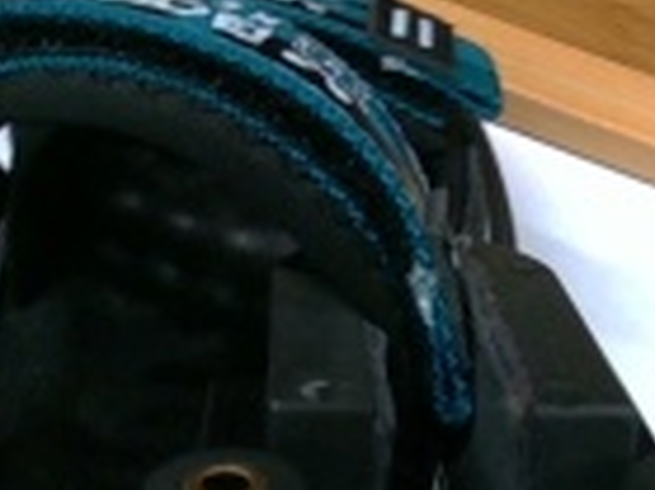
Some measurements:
Query: Please report the distance between the lens and the shelf seen at [624, 124].
A. 20 centimeters B. 12 centimeters
Result: A
Query: Find the distance between the surface at [619, 431] and the camera.
A. 7 centimeters B. 4 centimeters
Result: A
Query: If you measured straight from the surface at [520, 261] to the shelf seen at [624, 124] with a ruler, what would you get?
A. 11 centimeters B. 17 centimeters
Result: A
Query: Give me the depth of the surface at [520, 261].
A. 10 centimeters B. 5 centimeters
Result: A
Query: Tell me the distance between the surface at [327, 63] and the surface at [412, 369].
A. 7 centimeters B. 5 centimeters C. 2 centimeters D. 3 centimeters
Result: D
